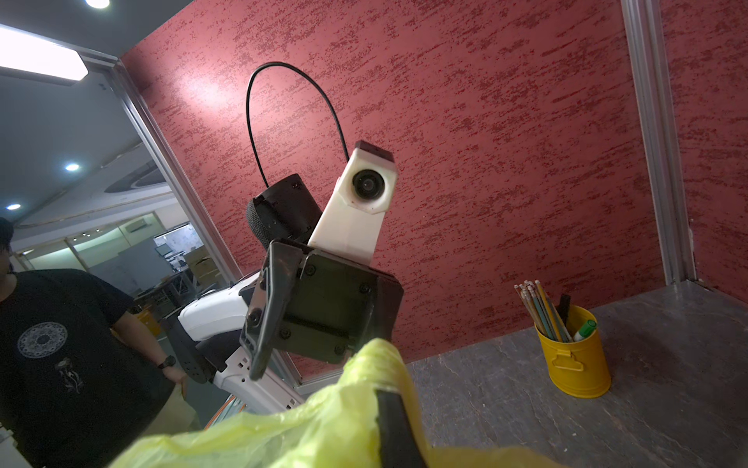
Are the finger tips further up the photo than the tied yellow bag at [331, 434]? yes
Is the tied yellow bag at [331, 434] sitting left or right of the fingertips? left
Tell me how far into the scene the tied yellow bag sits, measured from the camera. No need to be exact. about 7 cm
